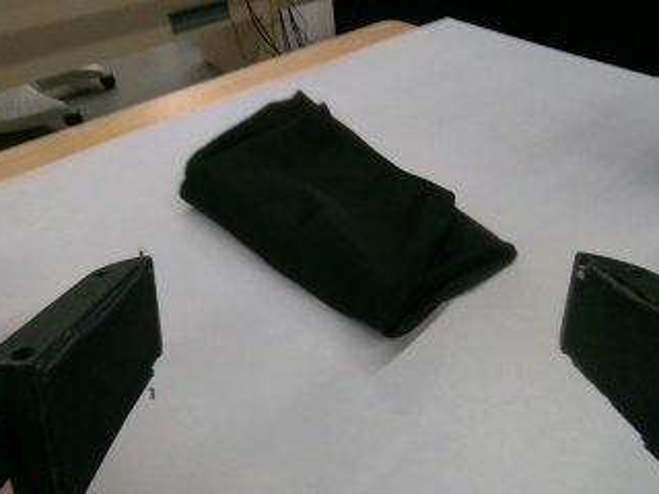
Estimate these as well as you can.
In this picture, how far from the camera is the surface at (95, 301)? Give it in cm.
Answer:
~7.3 centimeters
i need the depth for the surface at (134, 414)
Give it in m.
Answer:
~0.214 meters
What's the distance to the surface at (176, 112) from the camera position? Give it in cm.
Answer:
~48.2 centimeters
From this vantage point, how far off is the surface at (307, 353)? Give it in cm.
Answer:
~24.0 centimeters
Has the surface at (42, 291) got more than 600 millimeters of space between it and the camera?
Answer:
No
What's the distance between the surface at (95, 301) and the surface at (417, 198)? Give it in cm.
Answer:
~24.7 centimeters
